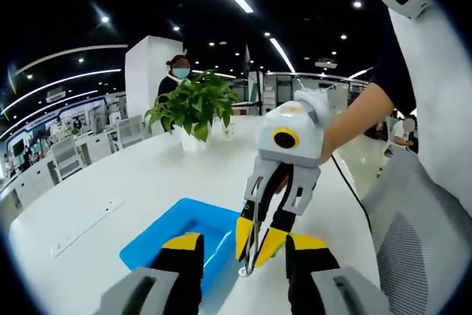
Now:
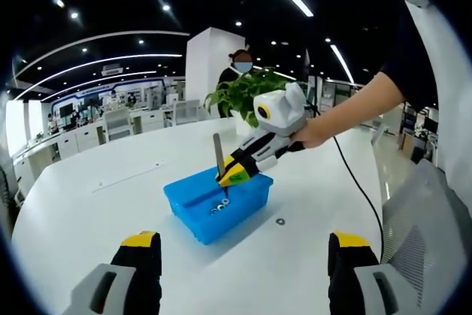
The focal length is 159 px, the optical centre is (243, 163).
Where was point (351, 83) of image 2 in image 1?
[292, 72]
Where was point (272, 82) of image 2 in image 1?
[214, 86]
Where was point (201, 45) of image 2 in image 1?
[139, 56]
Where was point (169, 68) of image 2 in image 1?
[110, 85]
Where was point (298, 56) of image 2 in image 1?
[237, 54]
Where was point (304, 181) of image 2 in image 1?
hidden
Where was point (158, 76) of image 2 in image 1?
[100, 95]
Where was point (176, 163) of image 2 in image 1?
[126, 202]
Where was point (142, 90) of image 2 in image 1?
[86, 112]
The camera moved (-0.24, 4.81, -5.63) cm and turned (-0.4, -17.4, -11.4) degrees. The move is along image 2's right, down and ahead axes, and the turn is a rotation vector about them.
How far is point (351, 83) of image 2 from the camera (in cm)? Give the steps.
Match in image 1: (292, 72)
Lens distortion: too large to triangulate
Depth ≈ 392.7 cm
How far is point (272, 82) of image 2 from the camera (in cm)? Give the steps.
Match in image 1: (214, 86)
Lens distortion: too large to triangulate
Depth ≈ 62.7 cm
